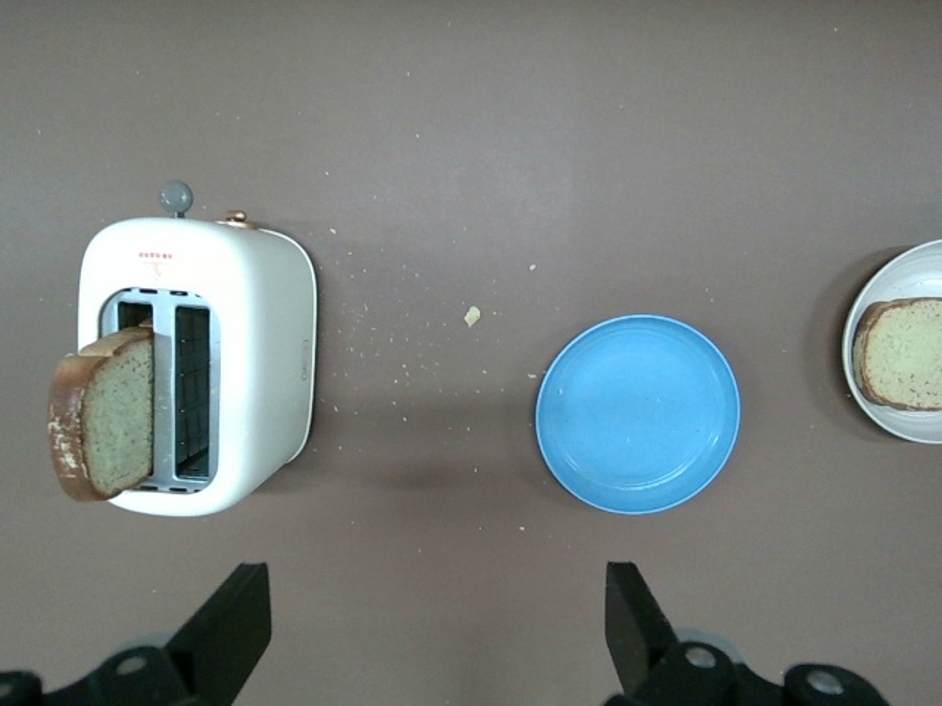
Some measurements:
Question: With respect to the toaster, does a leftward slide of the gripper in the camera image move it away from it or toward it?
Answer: toward it

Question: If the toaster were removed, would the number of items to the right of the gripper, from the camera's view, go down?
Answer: no

